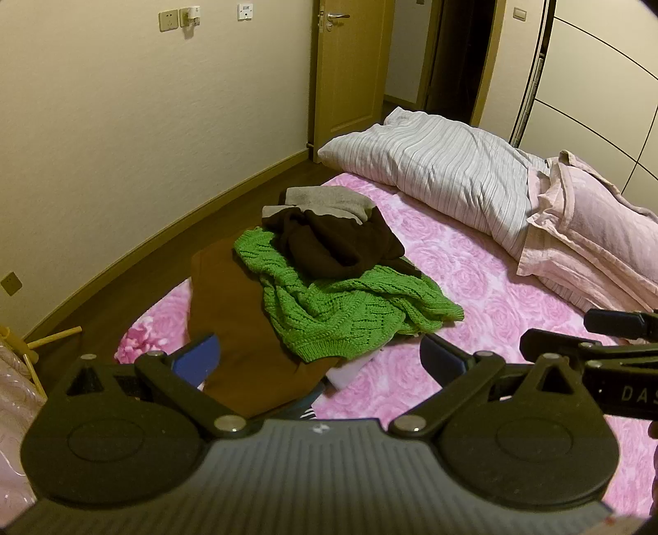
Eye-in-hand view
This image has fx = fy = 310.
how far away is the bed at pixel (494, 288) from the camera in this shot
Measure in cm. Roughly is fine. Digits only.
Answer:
66
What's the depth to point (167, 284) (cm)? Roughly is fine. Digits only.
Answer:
141
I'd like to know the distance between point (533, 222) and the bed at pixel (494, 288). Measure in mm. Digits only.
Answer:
192
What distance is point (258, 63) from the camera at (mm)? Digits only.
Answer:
1314
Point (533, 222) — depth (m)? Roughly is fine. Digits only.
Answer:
0.61
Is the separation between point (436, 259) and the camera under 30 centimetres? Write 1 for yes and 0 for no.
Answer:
0
